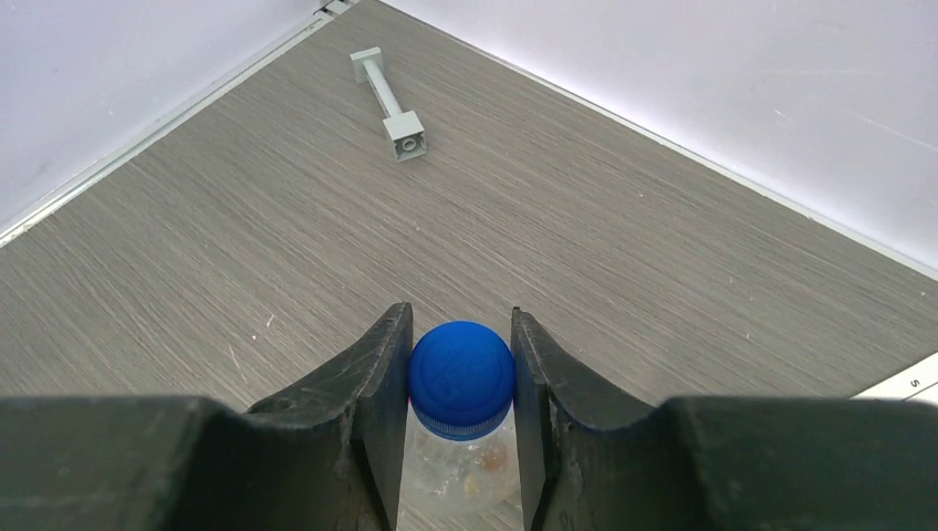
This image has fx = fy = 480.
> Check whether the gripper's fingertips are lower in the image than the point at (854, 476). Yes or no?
no
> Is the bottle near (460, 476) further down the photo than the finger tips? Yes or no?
yes
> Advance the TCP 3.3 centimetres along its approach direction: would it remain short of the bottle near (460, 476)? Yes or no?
no
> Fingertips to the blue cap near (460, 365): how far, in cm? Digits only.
2.5
